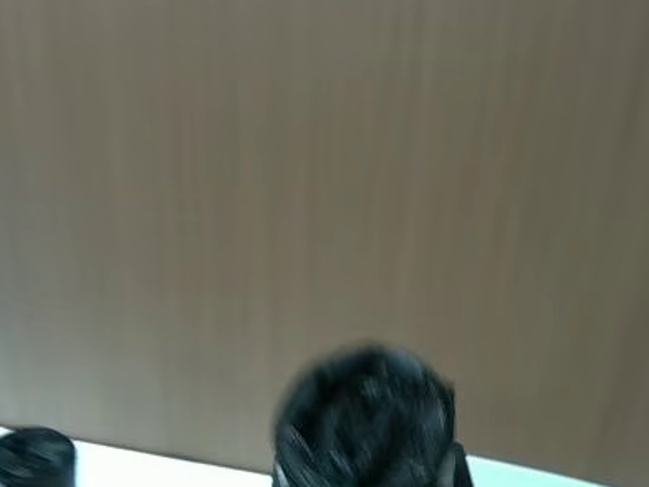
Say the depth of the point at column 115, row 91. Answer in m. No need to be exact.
0.45 meters

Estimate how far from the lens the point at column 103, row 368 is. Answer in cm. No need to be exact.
54 centimeters

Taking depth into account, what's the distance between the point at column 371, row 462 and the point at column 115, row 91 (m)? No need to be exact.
0.39 meters

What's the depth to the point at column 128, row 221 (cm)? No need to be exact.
48 centimeters

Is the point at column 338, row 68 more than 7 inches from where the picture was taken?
Yep

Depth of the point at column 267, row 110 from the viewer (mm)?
429 millimeters

